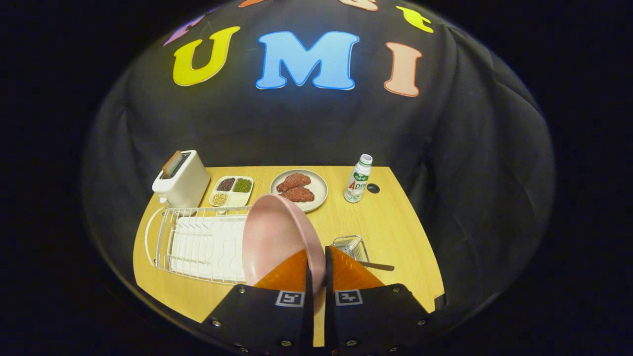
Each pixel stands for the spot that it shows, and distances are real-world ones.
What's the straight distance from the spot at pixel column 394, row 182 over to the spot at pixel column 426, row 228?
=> Approx. 0.412 meters.
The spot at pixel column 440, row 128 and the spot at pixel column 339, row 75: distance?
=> Approx. 0.568 meters.
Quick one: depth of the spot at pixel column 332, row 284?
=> Approx. 0.081 meters.
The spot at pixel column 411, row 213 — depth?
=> Approx. 0.539 meters.
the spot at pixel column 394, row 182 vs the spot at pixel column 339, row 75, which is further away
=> The spot at pixel column 394, row 182.
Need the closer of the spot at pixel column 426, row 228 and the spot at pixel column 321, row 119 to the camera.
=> The spot at pixel column 321, row 119.
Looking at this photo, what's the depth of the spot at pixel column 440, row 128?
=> Approx. 0.599 meters.
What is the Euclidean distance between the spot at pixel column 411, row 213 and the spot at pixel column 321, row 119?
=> Approx. 0.531 meters.
